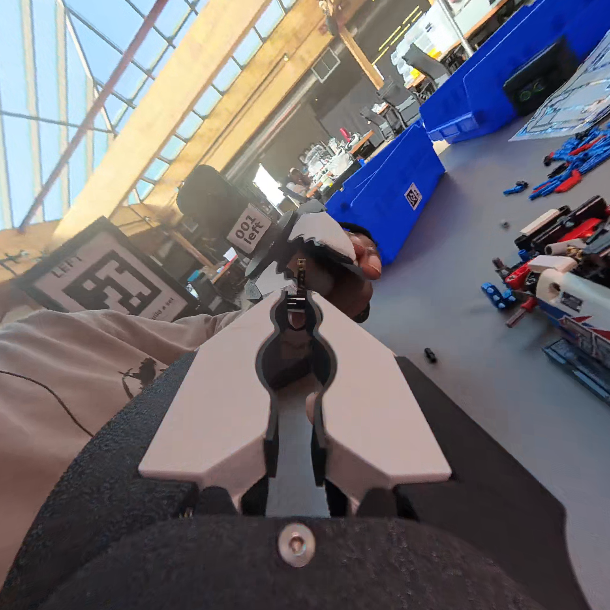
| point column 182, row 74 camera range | 4.594 m |
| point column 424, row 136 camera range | 0.567 m |
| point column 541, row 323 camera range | 0.203 m |
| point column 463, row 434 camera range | 0.070 m |
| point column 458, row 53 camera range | 3.129 m |
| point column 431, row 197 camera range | 0.553 m |
